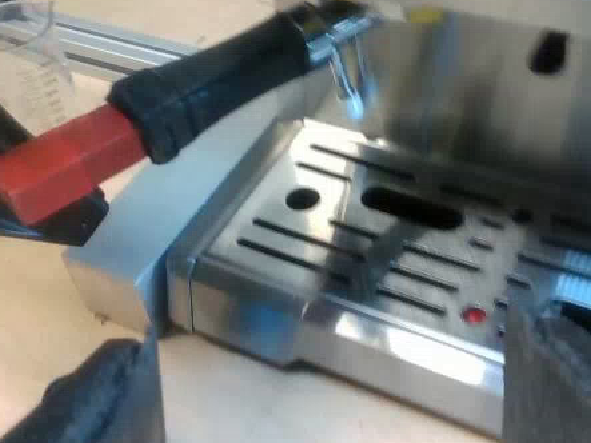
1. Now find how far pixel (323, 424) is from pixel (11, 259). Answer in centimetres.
22.9
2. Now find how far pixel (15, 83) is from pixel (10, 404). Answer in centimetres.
18.5
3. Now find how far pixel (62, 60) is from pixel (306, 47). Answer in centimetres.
20.9
